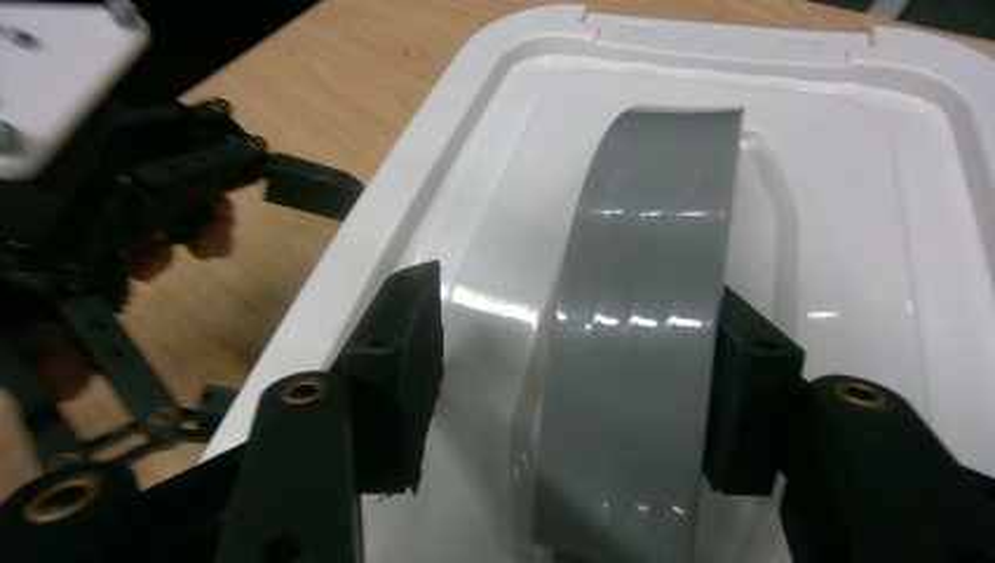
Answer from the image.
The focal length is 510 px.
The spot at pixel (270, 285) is 0.0 cm above the work surface.
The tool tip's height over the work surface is 14.2 cm.
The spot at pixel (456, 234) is 11.2 cm above the work surface.
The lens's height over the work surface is 24.0 cm.
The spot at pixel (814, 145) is 10.9 cm above the work surface.
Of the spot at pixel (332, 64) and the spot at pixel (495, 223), the spot at pixel (495, 223) is higher.
